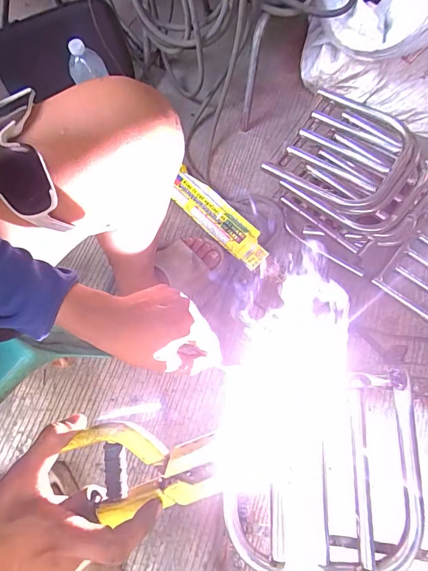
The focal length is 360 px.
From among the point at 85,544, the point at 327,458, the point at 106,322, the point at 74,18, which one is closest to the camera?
the point at 85,544

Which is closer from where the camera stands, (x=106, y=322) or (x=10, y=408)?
(x=106, y=322)

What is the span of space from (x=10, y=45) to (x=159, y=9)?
1.577ft

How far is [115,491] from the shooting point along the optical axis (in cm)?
30.3

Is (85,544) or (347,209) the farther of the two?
(347,209)

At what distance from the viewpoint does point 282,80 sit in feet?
3.318

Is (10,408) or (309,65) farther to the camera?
(309,65)

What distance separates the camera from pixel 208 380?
78.0 cm

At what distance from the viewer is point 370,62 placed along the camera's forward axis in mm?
819

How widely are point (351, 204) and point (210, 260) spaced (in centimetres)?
32.3

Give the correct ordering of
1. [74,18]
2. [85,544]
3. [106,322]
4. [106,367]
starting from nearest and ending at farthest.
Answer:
[85,544], [106,322], [106,367], [74,18]

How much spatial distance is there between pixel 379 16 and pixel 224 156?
43.2 cm

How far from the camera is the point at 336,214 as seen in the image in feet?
2.458

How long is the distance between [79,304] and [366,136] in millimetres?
711

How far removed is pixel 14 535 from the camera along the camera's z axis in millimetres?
264

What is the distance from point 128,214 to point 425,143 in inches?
32.37

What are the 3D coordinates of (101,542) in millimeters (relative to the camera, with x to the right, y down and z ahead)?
(-81, 185, 258)

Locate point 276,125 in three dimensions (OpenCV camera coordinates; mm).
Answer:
(173, -440, 984)

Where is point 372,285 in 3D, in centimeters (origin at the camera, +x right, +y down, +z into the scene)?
(36.1, -0.1, 81.2)

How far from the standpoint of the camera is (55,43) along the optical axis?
970 millimetres

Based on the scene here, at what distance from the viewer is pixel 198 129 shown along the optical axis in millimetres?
995

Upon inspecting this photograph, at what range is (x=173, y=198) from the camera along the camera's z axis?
872 millimetres

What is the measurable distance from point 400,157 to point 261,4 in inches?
17.11
